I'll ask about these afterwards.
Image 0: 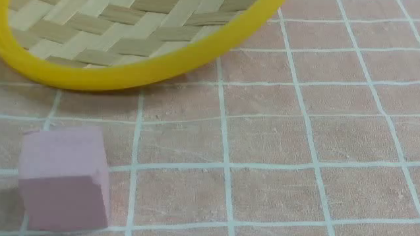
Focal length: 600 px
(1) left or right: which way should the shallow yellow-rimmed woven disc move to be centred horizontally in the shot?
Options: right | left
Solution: right
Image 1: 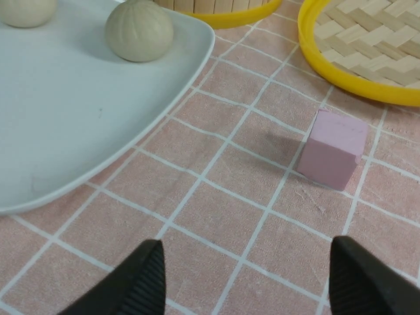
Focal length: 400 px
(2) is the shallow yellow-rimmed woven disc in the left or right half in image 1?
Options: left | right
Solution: right
